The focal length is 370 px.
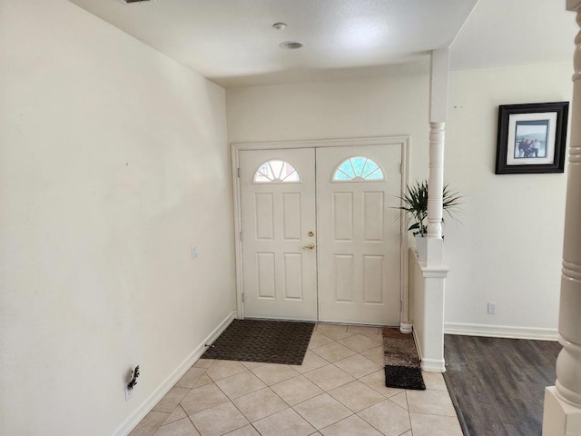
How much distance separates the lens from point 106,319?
2225 millimetres

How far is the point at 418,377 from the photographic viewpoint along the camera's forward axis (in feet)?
9.61

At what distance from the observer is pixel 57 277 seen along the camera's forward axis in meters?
1.87

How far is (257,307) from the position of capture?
4.29 metres

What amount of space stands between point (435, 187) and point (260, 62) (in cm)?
176

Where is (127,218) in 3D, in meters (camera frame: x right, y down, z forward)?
(-1.06, 0.00, 2.42)

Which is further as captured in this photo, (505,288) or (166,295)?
(505,288)

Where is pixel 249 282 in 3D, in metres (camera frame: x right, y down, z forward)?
(-0.48, 0.74, 4.27)

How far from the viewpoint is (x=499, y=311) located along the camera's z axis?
3.70 meters

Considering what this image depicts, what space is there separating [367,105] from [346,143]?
1.41 ft

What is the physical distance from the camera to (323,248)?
404 centimetres

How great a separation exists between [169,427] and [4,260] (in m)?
1.51

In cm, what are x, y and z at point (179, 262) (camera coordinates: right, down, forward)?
(-92, 37, 307)

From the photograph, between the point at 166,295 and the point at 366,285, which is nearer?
the point at 166,295

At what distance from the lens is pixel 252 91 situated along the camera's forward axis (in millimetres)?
3996

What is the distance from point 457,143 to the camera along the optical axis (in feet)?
11.9

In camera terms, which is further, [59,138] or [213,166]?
[213,166]

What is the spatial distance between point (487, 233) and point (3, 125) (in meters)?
3.82

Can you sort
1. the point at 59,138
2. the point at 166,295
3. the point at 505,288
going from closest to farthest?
the point at 59,138 → the point at 166,295 → the point at 505,288

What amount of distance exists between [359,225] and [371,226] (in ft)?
0.43

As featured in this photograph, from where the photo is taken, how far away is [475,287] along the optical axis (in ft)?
12.2

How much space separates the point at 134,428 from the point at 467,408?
7.37ft

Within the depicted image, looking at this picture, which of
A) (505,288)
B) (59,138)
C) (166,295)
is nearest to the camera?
(59,138)
